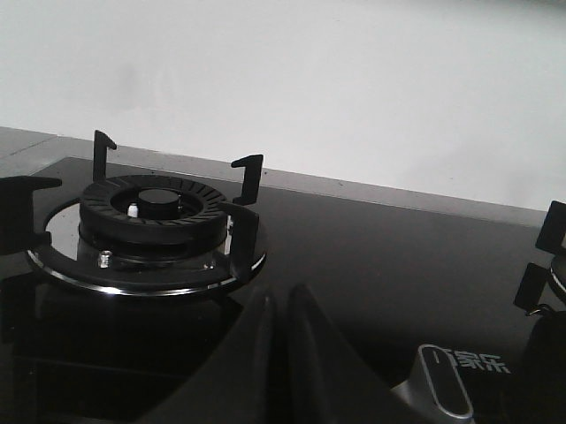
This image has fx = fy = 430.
the spot at 23,383/the spot at 384,167 closer to camera: spot at 23,383
farther one between the spot at 262,159 and the spot at 560,14: spot at 560,14
estimated depth of the spot at 189,197 (cm): 35.9
distance camera to the spot at 70,144 (cm): 56.0
the spot at 262,159 / the spot at 384,167 distance (cm): 26.0
